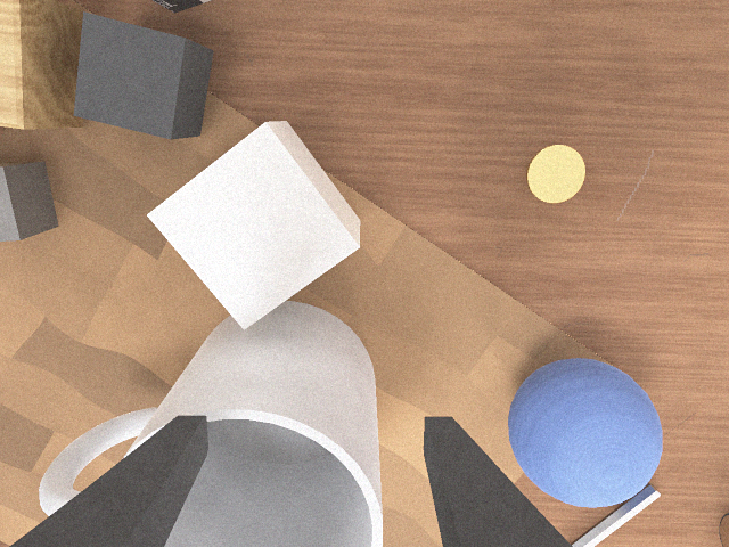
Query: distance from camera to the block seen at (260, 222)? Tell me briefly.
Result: The block seen at (260, 222) sits 0.174 m from the camera.
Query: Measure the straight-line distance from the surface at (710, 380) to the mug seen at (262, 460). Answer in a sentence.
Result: Between the surface at (710, 380) and the mug seen at (262, 460), the distance is 0.205 m.
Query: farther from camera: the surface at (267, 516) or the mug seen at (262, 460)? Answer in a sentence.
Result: Given the surface at (267, 516) and the mug seen at (262, 460), the farther one from the lens is the mug seen at (262, 460).
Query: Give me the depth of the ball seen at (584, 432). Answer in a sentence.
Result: The ball seen at (584, 432) appears at a camera distance of 0.192 m.
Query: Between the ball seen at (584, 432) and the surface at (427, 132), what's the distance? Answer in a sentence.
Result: The Euclidean distance from the ball seen at (584, 432) to the surface at (427, 132) measures 0.125 m.
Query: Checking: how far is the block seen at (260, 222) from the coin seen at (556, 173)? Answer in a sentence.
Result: The direct distance between the block seen at (260, 222) and the coin seen at (556, 173) works out to 0.120 m.
